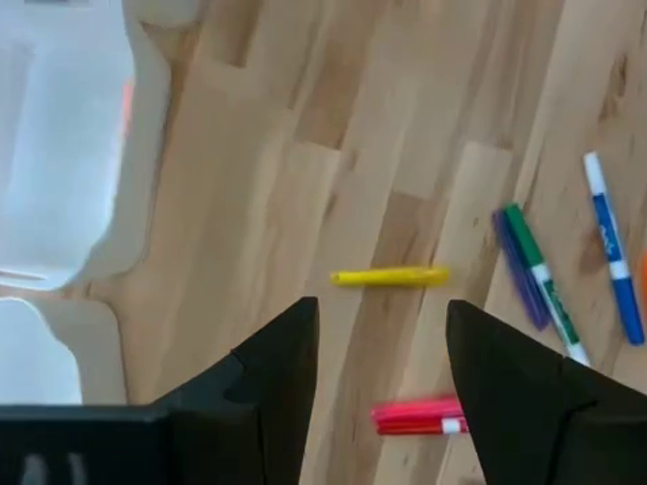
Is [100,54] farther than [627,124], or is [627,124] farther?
[100,54]

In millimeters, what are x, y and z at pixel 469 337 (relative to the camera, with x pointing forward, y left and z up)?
(88, -30, -20)

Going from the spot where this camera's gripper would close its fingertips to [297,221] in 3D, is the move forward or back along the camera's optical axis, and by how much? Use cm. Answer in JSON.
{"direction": "forward", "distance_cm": 22.5}

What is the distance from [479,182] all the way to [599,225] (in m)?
0.090

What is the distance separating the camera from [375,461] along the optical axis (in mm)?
314

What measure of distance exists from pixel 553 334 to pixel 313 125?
0.234 metres

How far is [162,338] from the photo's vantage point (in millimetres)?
344

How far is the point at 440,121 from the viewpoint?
321mm

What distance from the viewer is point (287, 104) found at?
0.340 m

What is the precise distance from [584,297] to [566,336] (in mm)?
32

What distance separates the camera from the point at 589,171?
0.298 metres

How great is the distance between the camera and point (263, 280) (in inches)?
13.18

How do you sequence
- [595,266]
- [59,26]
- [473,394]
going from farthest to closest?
[59,26], [595,266], [473,394]

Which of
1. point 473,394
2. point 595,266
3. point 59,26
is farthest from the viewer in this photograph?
point 59,26

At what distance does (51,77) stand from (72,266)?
0.514 feet

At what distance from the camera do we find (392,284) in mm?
319

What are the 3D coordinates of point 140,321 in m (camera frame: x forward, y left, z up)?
(0.348, 0.142, -0.062)

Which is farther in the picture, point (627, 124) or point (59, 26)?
point (59, 26)

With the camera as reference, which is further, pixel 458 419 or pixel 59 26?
pixel 59 26

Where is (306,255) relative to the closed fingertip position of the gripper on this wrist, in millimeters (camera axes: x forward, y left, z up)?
(222, 29, 10)

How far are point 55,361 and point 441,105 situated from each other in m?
0.361

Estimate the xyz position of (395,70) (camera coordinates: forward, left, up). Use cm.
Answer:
(32.9, -5.5, 13.0)

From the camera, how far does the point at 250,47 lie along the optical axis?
1.139 ft

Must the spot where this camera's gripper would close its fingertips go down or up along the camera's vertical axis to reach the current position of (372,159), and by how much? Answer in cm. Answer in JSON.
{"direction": "up", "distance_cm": 8.2}

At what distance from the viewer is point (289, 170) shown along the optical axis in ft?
1.105

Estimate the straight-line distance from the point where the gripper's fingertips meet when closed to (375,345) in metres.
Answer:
0.219

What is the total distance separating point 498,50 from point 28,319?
0.422 metres
